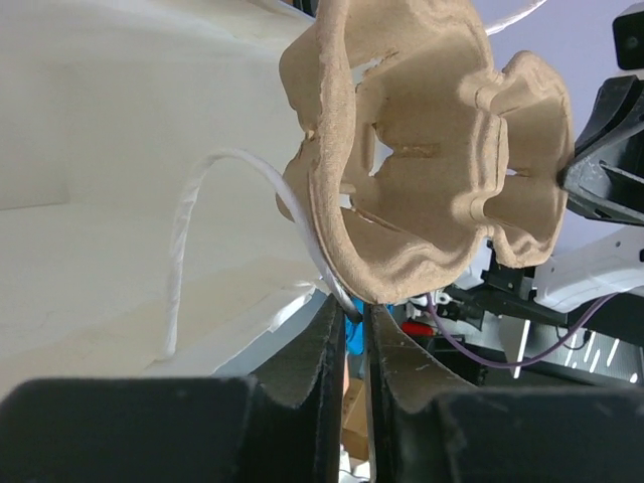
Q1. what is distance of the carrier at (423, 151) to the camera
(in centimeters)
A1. Roughly 18.6 centimeters.

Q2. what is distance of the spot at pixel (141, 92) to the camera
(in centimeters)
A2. Roughly 41.8 centimeters.

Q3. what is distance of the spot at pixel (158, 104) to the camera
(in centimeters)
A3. Roughly 43.4 centimeters.

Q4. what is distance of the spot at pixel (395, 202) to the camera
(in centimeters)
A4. Roughly 19.5 centimeters.

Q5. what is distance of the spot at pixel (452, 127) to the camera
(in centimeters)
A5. Roughly 17.7 centimeters.

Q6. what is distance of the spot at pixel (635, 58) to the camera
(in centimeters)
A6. Roughly 30.4 centimeters.

